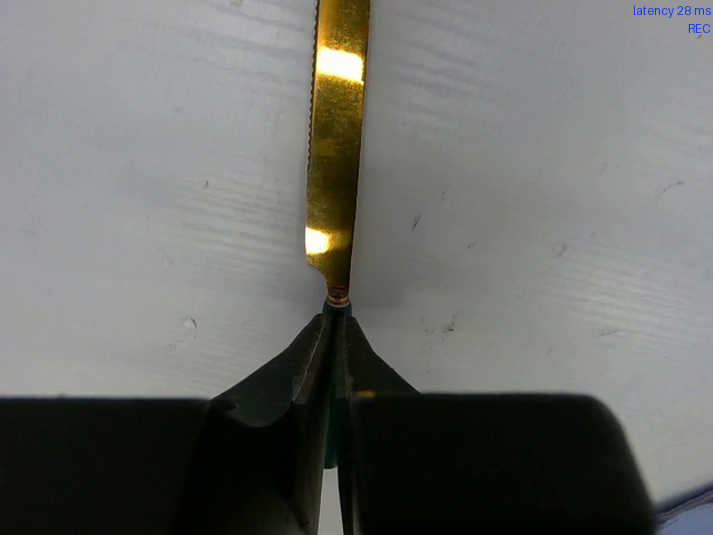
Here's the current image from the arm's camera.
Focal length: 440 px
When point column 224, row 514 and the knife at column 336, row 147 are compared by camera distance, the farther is the knife at column 336, row 147.
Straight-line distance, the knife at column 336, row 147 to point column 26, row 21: 9.0 centimetres.
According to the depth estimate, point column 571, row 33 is 11.7 centimetres from the camera.
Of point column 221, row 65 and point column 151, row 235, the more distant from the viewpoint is point column 151, row 235.
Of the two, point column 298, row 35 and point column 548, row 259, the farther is point column 548, row 259.
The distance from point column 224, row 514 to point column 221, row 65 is 12.0 centimetres.
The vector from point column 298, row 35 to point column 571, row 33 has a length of 7.4 centimetres.
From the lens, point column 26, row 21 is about 11.7 centimetres away.
